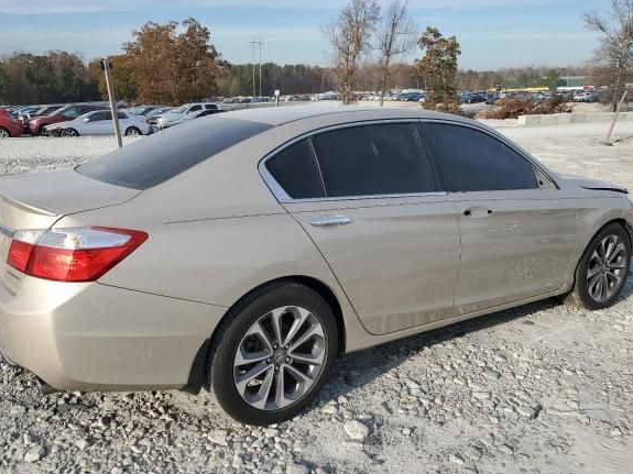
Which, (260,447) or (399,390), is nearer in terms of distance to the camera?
(260,447)

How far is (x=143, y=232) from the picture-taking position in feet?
8.98

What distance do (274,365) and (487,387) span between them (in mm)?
1353

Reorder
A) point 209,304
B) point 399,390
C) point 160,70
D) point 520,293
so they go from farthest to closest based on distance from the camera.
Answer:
point 160,70 > point 520,293 > point 399,390 > point 209,304

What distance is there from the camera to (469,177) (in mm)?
3987

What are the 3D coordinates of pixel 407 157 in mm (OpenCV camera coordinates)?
(560, -486, 3750)

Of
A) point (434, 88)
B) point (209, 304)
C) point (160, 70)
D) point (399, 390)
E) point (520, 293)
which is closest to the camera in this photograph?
point (209, 304)

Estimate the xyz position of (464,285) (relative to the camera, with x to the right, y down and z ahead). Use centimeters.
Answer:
(93, 31, 387)

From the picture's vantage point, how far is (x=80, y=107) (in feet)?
105

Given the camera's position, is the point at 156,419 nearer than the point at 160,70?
Yes

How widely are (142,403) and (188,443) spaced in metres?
0.51

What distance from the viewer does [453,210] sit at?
148 inches

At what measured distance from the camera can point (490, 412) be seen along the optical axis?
3375 millimetres

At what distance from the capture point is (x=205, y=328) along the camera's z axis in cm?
286

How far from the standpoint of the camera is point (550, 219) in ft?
14.2

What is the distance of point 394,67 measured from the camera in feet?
137

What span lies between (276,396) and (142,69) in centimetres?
5713

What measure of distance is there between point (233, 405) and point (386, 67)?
124 ft

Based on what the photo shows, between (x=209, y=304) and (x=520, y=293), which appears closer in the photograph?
(x=209, y=304)

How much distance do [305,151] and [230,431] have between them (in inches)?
60.7

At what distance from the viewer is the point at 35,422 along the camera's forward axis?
10.4 ft

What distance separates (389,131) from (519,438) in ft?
6.20

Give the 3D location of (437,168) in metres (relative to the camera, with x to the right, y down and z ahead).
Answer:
(0.76, -0.43, 3.84)
